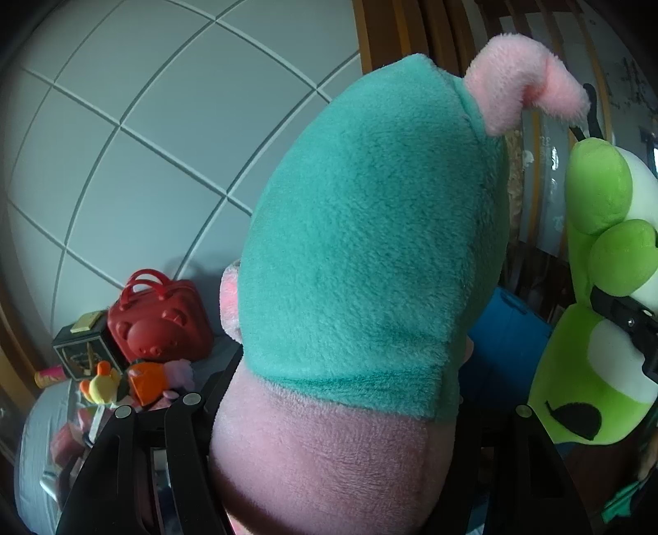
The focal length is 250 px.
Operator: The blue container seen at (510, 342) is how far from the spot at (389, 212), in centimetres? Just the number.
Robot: 41.2
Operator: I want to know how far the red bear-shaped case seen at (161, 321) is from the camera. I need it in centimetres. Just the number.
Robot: 55.6
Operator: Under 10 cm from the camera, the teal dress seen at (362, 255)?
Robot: yep
